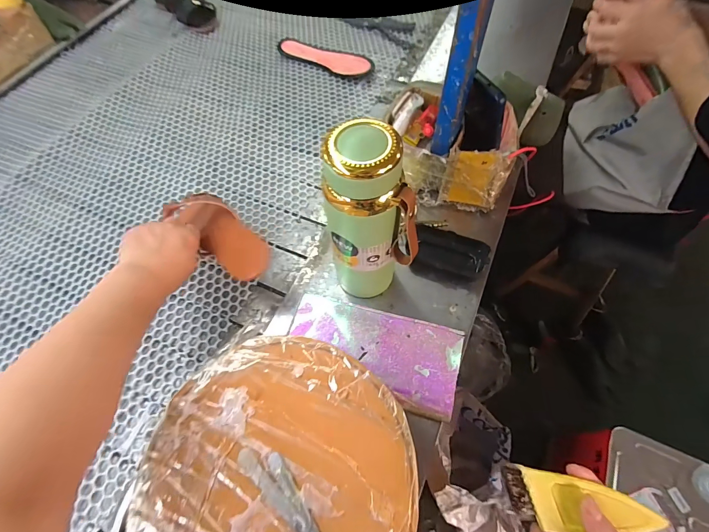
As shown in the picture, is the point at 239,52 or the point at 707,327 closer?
the point at 239,52

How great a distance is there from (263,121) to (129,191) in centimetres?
28.3

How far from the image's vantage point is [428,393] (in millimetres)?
395

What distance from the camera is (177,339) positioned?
1.577ft

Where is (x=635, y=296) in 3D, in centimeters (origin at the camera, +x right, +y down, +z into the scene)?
(94.6, 10.4, 118.7)

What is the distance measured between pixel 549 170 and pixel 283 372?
0.768 meters

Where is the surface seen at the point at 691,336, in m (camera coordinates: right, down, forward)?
(1.255, 0.262, 1.317)

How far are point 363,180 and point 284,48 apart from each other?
699 mm

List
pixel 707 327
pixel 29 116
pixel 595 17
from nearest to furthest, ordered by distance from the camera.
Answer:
pixel 595 17 < pixel 29 116 < pixel 707 327

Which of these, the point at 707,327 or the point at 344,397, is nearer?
the point at 344,397

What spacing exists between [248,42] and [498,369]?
110.4cm

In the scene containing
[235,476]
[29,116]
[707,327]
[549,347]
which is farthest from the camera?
[707,327]

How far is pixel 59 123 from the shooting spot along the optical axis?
718 mm

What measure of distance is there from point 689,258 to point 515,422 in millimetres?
916

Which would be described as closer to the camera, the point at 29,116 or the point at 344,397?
the point at 344,397

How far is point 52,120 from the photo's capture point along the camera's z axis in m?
0.723

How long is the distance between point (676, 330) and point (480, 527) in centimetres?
110.7

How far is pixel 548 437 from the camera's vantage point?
106.7 cm

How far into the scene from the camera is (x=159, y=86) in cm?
77.9

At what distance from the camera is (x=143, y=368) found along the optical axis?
0.461 m

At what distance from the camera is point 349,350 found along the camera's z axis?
42.0 centimetres

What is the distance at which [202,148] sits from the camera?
2.189ft

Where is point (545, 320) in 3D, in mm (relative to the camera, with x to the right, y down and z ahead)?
(629, 181, 1158)
